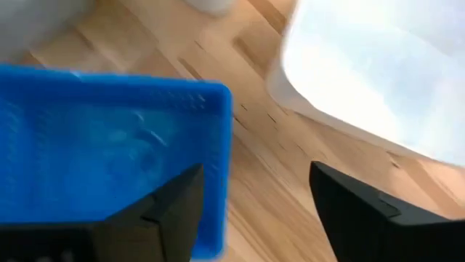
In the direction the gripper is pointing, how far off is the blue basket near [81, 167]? 8.8 cm
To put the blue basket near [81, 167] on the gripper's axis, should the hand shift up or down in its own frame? down
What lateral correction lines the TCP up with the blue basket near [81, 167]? 15.0 cm to the left
